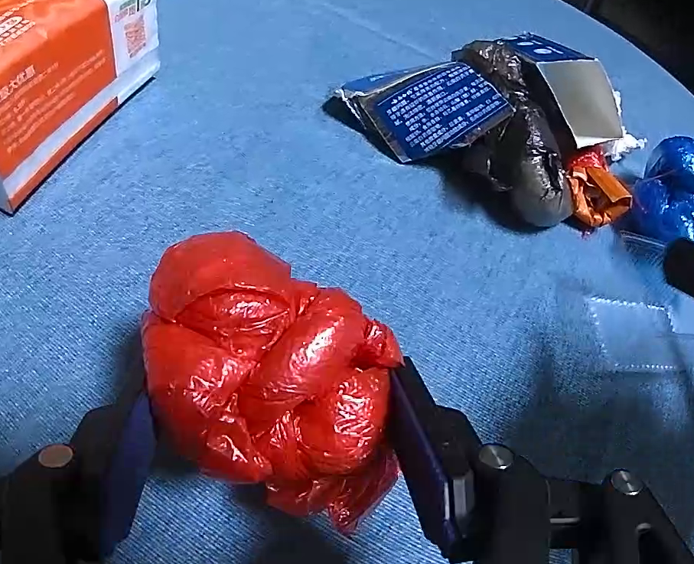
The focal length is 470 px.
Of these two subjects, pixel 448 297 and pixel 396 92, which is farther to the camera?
pixel 396 92

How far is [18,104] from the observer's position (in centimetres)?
14.4

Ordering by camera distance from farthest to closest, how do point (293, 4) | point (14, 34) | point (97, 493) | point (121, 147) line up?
point (293, 4), point (121, 147), point (14, 34), point (97, 493)

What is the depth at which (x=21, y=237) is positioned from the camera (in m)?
0.166

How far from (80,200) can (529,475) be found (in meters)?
0.201

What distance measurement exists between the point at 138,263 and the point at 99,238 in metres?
0.023

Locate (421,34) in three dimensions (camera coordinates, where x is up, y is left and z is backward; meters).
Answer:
(0.204, -0.069, -0.353)

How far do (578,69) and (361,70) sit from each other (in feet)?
0.472

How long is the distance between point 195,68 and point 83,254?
153mm

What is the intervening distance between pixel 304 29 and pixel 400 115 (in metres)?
0.143

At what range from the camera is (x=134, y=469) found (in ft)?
0.269

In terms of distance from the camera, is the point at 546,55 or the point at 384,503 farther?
the point at 546,55

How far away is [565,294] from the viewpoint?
0.710 feet

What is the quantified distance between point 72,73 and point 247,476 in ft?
0.608

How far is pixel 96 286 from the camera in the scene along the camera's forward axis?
0.163m

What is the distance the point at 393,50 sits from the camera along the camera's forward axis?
1.062 ft

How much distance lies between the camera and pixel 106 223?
0.594ft

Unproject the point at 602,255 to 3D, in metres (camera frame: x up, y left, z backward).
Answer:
(0.012, -0.147, -0.240)

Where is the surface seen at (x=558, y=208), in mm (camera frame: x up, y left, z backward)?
(35, -108, -219)

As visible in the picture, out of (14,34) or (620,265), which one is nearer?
(14,34)

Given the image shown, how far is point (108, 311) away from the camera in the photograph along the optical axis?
0.522ft

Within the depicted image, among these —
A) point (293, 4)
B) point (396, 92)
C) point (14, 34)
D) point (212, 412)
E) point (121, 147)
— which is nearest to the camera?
point (212, 412)

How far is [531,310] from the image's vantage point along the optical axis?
20.6 cm
